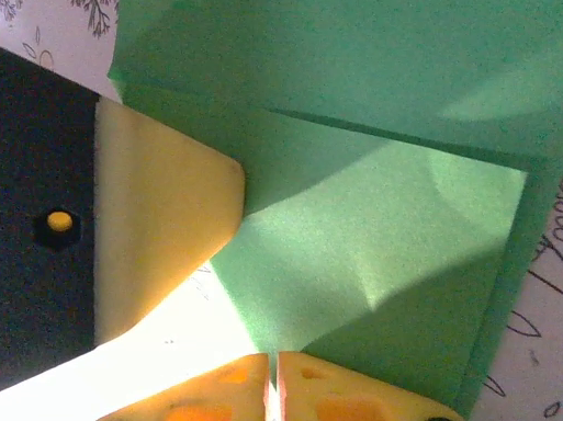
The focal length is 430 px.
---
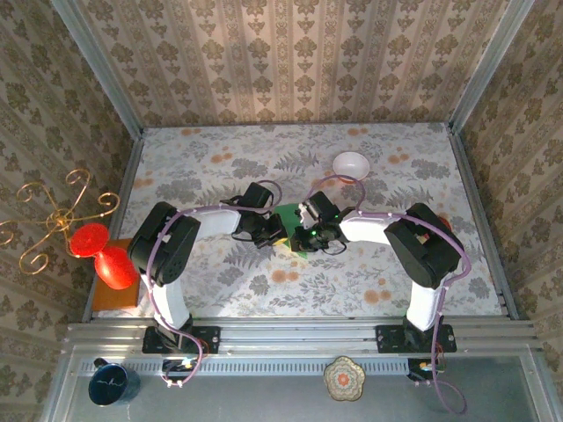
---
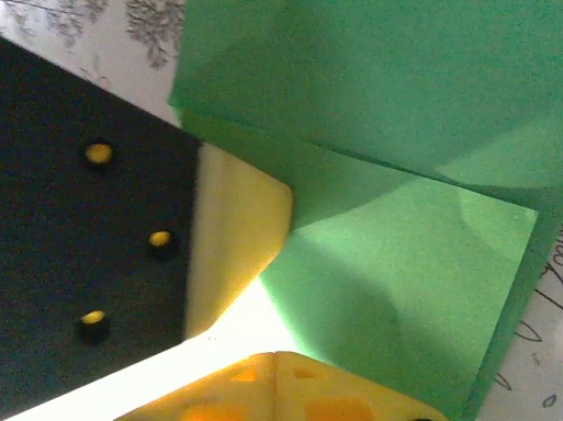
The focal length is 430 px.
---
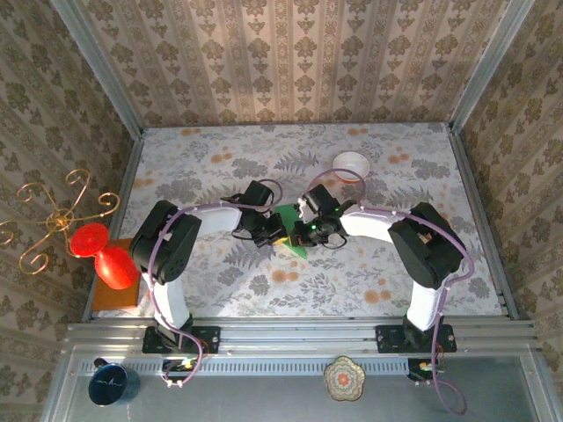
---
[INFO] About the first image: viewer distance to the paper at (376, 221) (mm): 75
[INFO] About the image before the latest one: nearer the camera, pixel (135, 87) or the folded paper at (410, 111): folded paper at (410, 111)
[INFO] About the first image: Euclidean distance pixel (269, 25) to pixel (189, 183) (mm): 35
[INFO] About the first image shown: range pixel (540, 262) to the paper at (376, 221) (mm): 25
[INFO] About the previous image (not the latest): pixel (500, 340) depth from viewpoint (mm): 85
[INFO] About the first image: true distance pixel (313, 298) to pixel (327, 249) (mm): 11
